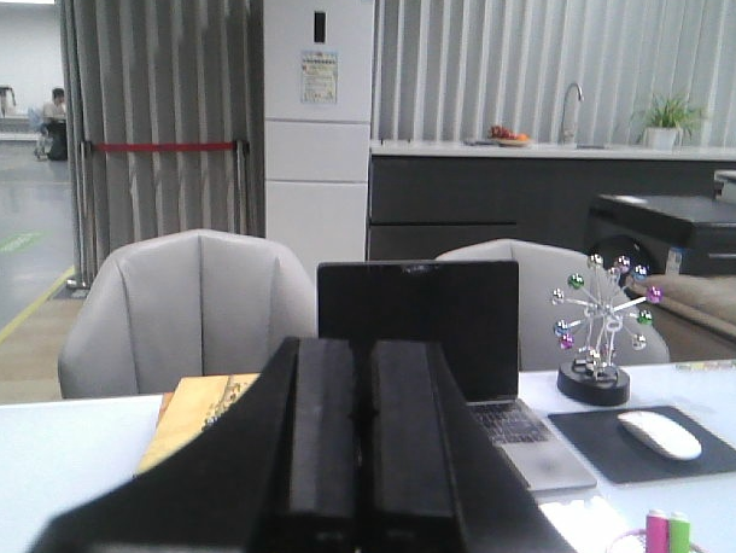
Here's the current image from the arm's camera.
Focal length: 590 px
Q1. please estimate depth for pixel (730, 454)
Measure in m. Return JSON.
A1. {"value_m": 0.789}

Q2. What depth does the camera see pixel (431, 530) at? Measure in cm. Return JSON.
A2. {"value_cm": 7.2}

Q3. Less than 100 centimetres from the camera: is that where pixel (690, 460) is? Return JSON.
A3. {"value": true}

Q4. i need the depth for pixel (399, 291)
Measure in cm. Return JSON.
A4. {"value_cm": 84.4}

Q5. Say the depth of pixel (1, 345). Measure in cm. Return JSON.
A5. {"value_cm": 277.7}

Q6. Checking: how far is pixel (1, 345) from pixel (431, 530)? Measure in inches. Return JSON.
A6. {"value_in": 126.5}

